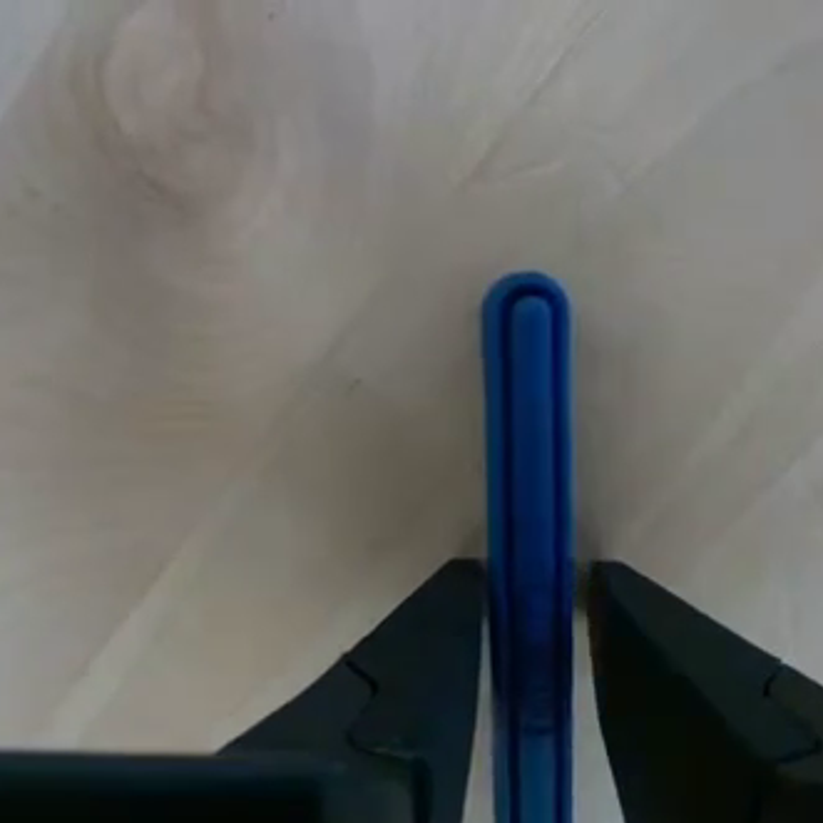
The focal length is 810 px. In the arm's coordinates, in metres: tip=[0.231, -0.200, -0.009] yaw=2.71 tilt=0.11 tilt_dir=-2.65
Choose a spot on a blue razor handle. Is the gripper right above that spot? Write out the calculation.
Blue razor handle: at (525, 498)
Going straight down, the gripper lands at: (529, 595)
Gap right in the image: about -0.002 m
Gap up in the image: about 0.016 m
Image right, in the arm's axes = (cos(yaw), sin(yaw)) = (cos(2.71), sin(2.71)) = (-0.908, 0.418)
Image up, in the arm's axes = (-sin(yaw), cos(yaw)) = (-0.418, -0.908)
Move = gap right * image right + gap up * image up = -0.002 * (-0.908, 0.418) + 0.016 * (-0.418, -0.908) = (-0.005, -0.015) m
Target = tip + move = (0.231, -0.200) + (-0.005, -0.015) = (0.226, -0.215) m
Length of the move = sqrt((-0.005)^2 + (-0.015)^2) = 0.016 m
Lined up (within 0.02 m)? 0.016 < 0.02, so yes
